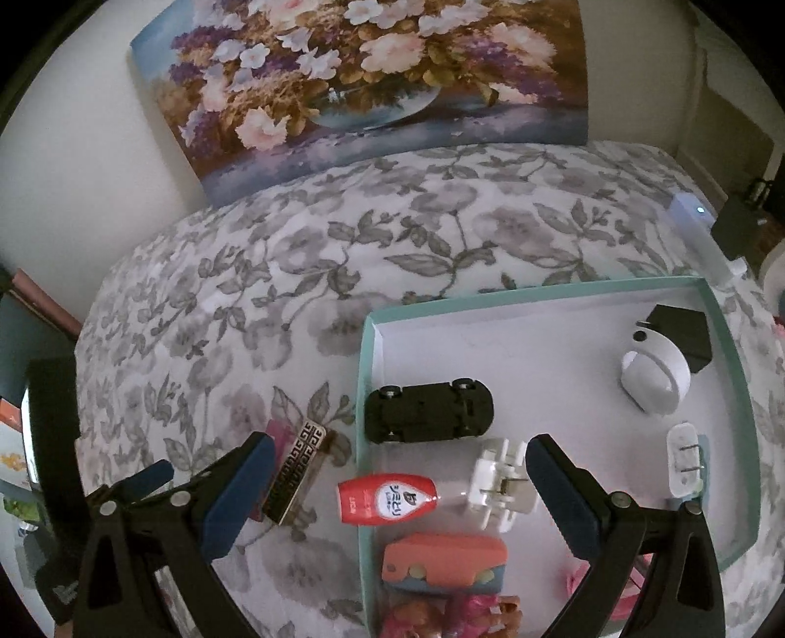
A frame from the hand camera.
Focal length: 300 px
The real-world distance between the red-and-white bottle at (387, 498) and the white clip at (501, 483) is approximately 6cm.
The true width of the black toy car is 3cm.
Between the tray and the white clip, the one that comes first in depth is the white clip.
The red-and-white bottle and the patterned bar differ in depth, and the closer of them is the red-and-white bottle.
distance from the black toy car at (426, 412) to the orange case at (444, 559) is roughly 9cm
